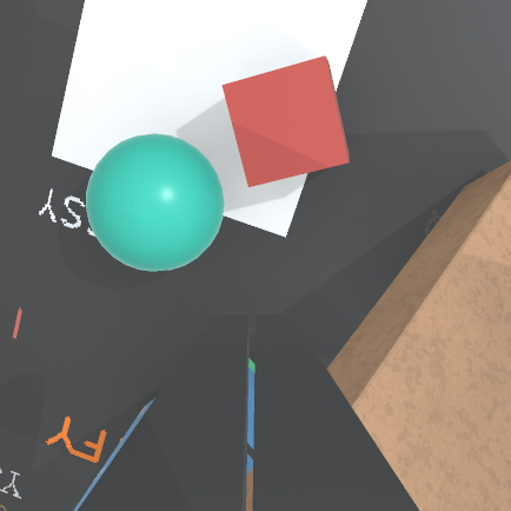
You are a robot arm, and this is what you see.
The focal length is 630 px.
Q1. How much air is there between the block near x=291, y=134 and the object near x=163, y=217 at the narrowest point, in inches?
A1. 0.4

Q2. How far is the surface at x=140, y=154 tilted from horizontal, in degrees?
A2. 50

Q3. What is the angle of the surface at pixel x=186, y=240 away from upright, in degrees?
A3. 41

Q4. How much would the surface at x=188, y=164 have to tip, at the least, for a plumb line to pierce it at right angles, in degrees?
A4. 64

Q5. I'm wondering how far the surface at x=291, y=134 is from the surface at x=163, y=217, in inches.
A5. 1.7

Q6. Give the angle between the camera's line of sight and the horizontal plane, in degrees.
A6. 74

